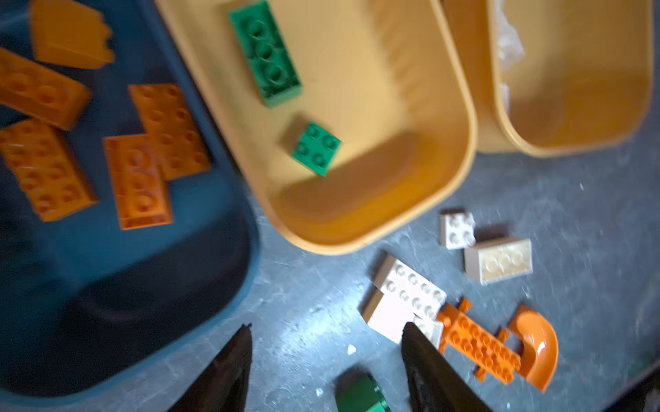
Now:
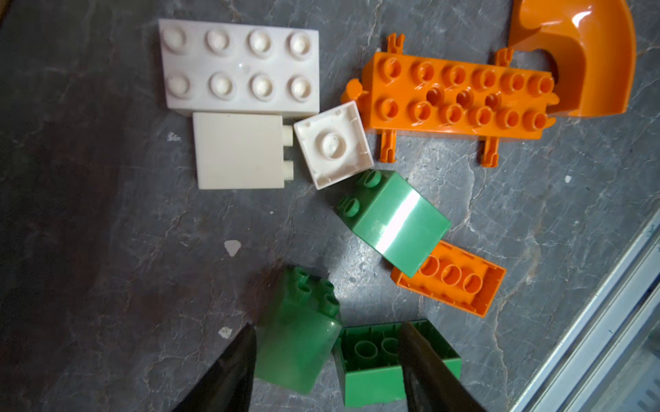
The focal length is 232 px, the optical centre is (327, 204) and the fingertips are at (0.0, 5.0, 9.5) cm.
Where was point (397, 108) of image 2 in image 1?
[459, 340]
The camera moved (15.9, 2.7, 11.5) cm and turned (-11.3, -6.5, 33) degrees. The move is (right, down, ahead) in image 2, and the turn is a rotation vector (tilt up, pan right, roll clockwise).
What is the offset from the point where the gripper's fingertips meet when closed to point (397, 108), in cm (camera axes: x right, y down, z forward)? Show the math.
Same point in image 1: (459, 340)
Lens distortion: small
Without the rotation = (459, 340) rotated by (11.3, 6.5, -33) degrees = (529, 195)
Parallax in x = 529 − 397 = 132 px
Pixels from centre = 529 − 327 = 202 px
Depth = (focal length × move right − pixels from centre × move ahead) / parallax = (232 × 15.9 − 202 × 11.5) / 132 = (3688.8 − 2323) / 132 = 1365.8 / 132 = 10.3 cm
Right of the camera ≈ 3.1 cm
Down from the camera ≈ -4.0 cm
Offset = (right, down, depth) − fingertips = (3.1, -4.0, 10.3) − (0.0, 5.0, 9.5) = (3.1, -9.0, 0.8) cm
Between the fingers? no
